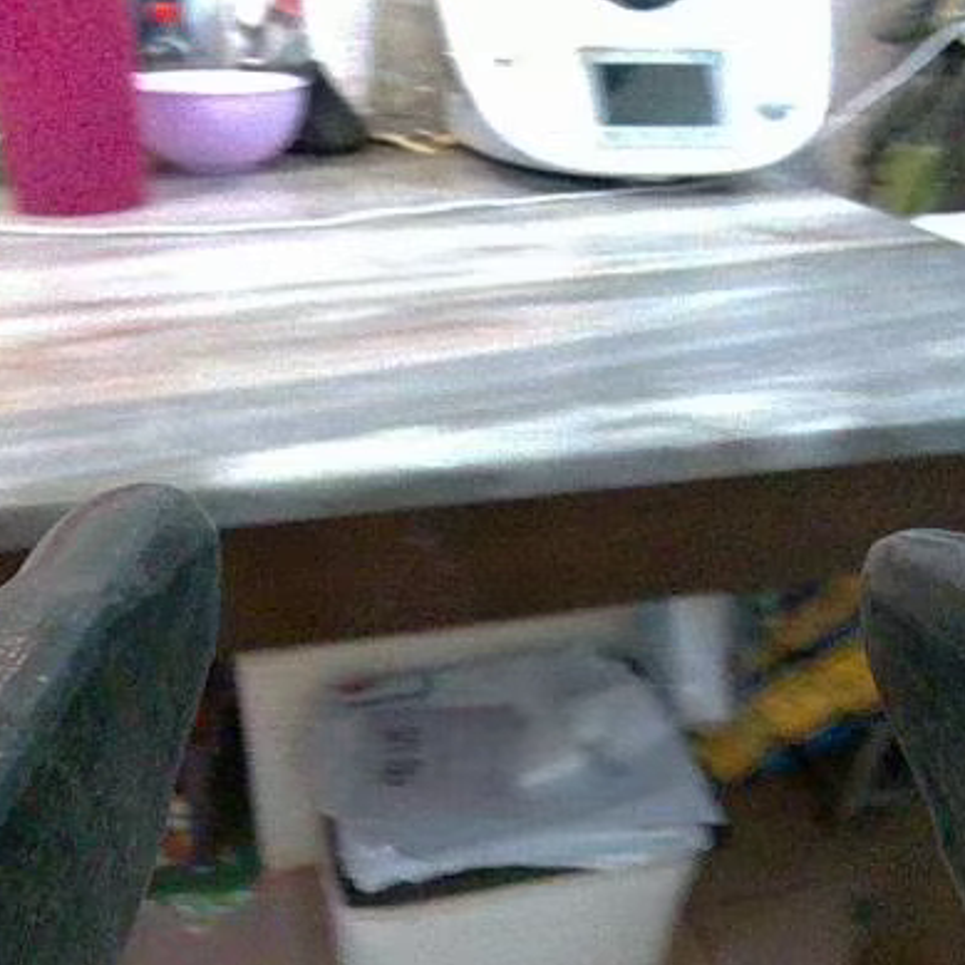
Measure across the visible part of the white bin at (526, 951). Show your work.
Real size ≈ 28.8 cm
Edges: (339, 954), (667, 949)
Size in pixels = √((667 - 339)² + (954 - 949)²) = 328 px
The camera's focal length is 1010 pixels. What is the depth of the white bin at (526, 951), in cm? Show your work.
Distance = focal length × real size / size in pixels = 1010 × 28.8 / 328 = 88.7 cm
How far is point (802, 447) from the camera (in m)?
0.356
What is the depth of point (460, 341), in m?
0.423
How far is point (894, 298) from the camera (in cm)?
49.8
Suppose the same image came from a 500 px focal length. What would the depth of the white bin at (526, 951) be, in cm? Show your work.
Distance = focal length × real size / size in pixels = 500 × 28.8 / 328 = 43.9 cm
